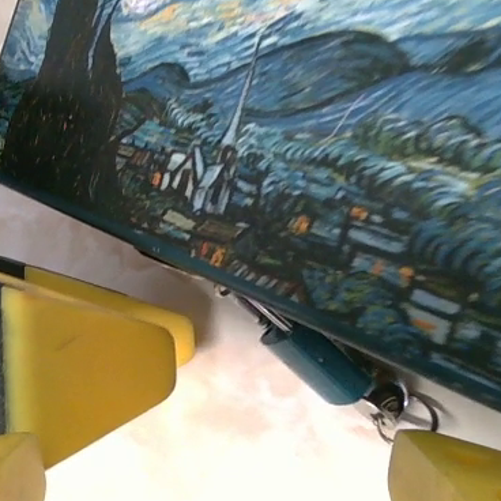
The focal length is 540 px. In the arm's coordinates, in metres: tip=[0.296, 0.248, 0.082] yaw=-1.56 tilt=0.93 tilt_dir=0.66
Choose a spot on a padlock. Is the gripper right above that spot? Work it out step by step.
Padlock: at (323, 361)
Spot straight below the gripper: (378, 431)
Offset right in the image ≈ -0.003 m
Offset up in the image ≈ 0.018 m
Image right, in the arm's axes = (cos(yaw), sin(yaw)) = (cos(-1.56), sin(-1.56)) = (0.011, -1.000)
Image up, in the arm's axes = (-sin(yaw), cos(yaw)) = (1.000, 0.011)
Move = offset right * image right + offset up * image up = -0.003 * (0.011, -1.000) + 0.018 * (1.000, 0.011) = (0.018, 0.003) m
Target = tip + move = (0.296, 0.248) + (0.018, 0.003) = (0.314, 0.251) m
Distance to move = sqrt(0.018^2 + 0.003^2) = 0.018 m
Lined up (within 0.02 m)? 0.018 < 0.02, so yes
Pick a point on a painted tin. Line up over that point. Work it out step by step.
Painted tin: at (391, 127)
Spot straight below the gripper: (378, 431)
Offset right in the image ≈ 0.037 m
Offset up in the image ≈ 0.050 m
Image right, in the arm's axes = (cos(yaw), sin(yaw)) = (cos(-1.56), sin(-1.56)) = (0.011, -1.000)
Image up, in the arm's axes = (-sin(yaw), cos(yaw)) = (1.000, 0.011)
Move = offset right * image right + offset up * image up = 0.037 * (0.011, -1.000) + 0.050 * (1.000, 0.011) = (0.050, -0.036) m
Target = tip + move = (0.296, 0.248) + (0.050, -0.036) = (0.346, 0.212) m
Distance to move = sqrt(0.050^2 + (-0.036)^2) = 0.062 m
Lined up before moving (within 0.02 m)? 0.062 >= 0.02, so no
